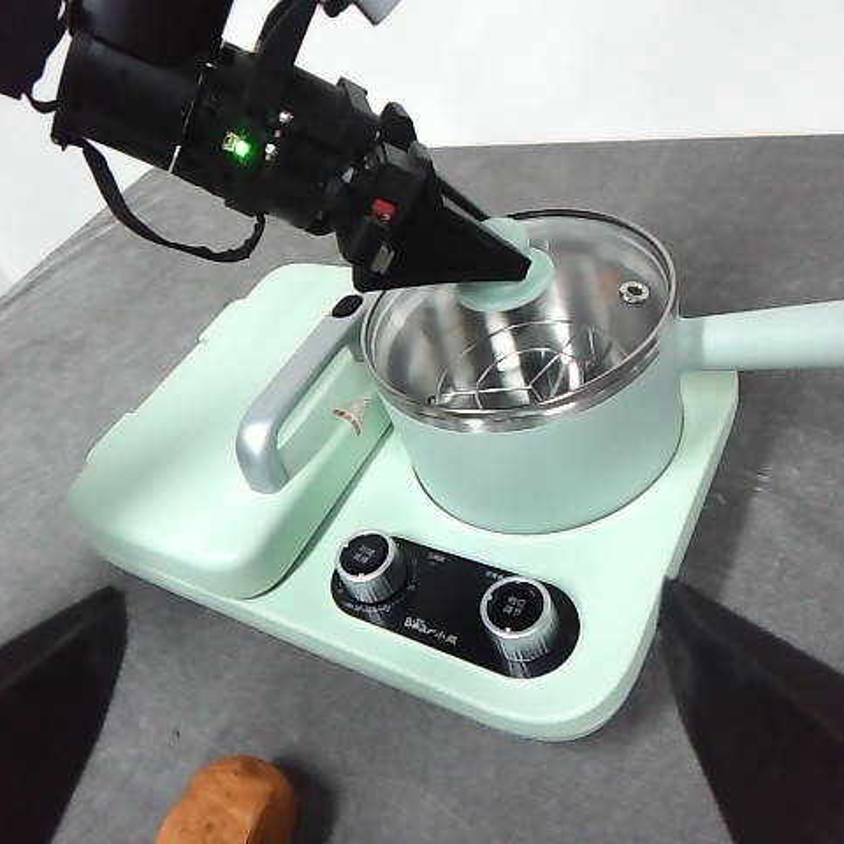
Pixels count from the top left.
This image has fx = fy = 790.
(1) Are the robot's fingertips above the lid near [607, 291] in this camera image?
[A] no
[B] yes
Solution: A
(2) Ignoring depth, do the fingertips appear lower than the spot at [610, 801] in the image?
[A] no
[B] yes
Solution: A
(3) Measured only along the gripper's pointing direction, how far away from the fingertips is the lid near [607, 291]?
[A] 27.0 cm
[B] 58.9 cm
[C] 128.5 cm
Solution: A
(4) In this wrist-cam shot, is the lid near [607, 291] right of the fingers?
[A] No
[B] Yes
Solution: B
